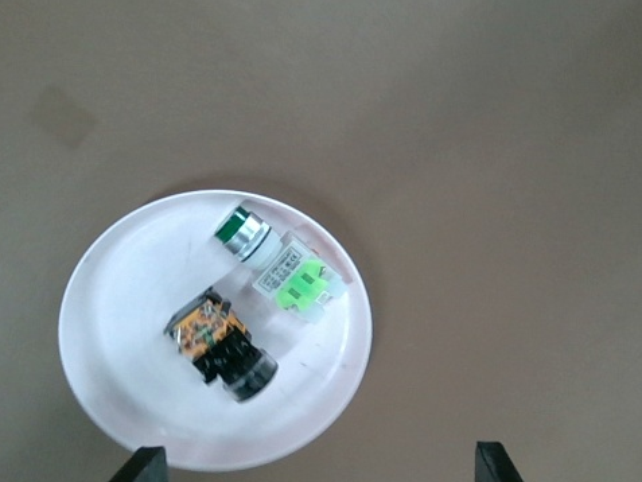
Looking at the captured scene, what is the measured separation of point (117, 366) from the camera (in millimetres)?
331

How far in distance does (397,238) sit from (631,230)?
0.569 ft

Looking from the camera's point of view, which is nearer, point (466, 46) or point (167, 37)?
point (167, 37)

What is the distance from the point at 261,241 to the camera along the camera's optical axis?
0.992ft

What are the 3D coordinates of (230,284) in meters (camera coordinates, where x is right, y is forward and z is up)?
(-0.056, 0.334, -0.028)

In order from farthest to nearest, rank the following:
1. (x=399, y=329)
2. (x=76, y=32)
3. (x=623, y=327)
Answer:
(x=623, y=327) → (x=399, y=329) → (x=76, y=32)

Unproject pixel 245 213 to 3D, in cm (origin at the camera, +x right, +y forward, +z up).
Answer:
(-4.3, 30.5, 1.6)

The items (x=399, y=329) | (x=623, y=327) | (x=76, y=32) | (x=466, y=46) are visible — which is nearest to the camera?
(x=76, y=32)

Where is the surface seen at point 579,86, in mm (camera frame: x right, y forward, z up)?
(167, 329, 100)

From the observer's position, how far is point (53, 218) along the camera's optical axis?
0.31 meters

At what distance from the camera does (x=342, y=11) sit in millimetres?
301

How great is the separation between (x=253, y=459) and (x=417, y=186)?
212 millimetres

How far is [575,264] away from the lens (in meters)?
0.36

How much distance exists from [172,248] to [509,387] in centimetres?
25.7

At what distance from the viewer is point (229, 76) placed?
302 millimetres

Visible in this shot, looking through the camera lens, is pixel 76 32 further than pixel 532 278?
No

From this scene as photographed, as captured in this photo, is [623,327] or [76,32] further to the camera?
[623,327]

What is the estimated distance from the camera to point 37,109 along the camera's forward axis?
294 mm

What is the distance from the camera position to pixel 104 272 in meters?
0.32

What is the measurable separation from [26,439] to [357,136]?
282mm

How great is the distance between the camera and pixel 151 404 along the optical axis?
34.0 centimetres

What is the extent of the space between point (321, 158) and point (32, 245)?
174mm

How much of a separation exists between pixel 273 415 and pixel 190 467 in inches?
2.45
